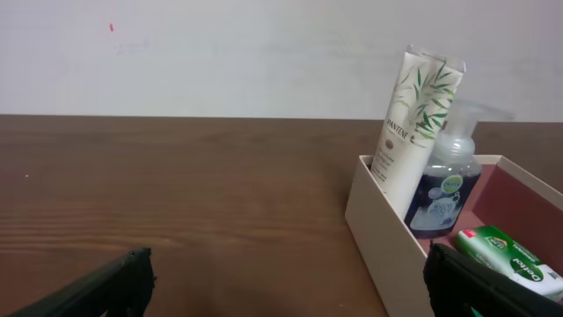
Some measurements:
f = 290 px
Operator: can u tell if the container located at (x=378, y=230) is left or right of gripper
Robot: For the container located at (x=378, y=230), it's right.
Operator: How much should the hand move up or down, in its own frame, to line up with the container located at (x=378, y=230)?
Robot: It's 4.2 inches down in the gripper's frame.
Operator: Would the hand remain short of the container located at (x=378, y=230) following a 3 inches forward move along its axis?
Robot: Yes
